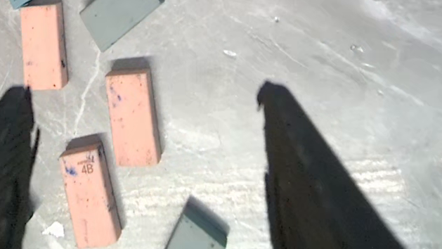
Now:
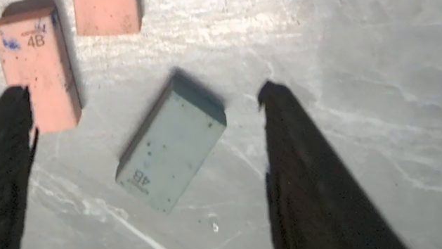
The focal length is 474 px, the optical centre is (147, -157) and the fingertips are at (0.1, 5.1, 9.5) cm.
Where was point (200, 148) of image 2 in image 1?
out of view
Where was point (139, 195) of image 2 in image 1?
out of view
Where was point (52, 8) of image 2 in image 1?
[99, 143]
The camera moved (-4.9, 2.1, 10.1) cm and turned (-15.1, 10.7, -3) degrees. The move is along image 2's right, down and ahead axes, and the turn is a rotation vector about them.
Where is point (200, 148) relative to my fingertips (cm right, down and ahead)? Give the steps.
Match in image 1: out of view, so can't triangulate
Estimated depth ~ 18.6 cm
Right of the camera ~ 2.1 cm
Down from the camera ~ 11.2 cm
Offset = (right, down, depth) - fingertips = (2.1, 11.2, 18.6) - (0.1, 5.1, 9.5) = (2.0, 6.1, 9.1) cm
Between the fingers? no
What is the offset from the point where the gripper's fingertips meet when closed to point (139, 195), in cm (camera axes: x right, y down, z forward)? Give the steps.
Match in image 1: out of view, so can't triangulate
Estimated depth ~ 19.0 cm
Right of the camera ~ -0.3 cm
Down from the camera ~ 13.2 cm
Offset = (right, down, depth) - fingertips = (-0.3, 13.2, 19.0) - (0.1, 5.1, 9.5) = (-0.4, 8.1, 9.5) cm
Between the fingers? no
